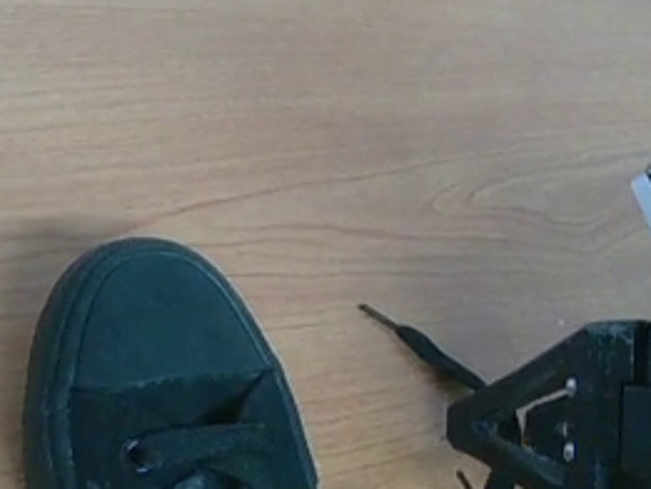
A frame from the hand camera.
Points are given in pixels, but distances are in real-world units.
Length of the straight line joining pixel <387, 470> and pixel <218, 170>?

13.1 cm

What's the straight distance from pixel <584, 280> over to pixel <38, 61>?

27.6 cm

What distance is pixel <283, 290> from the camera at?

37.2 cm

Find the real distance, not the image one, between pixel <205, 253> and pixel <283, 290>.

3.4 cm

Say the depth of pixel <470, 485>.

37.6 cm

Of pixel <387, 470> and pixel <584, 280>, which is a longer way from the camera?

pixel <584, 280>

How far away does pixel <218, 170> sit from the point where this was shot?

38.1 cm

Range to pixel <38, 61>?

35.5 cm

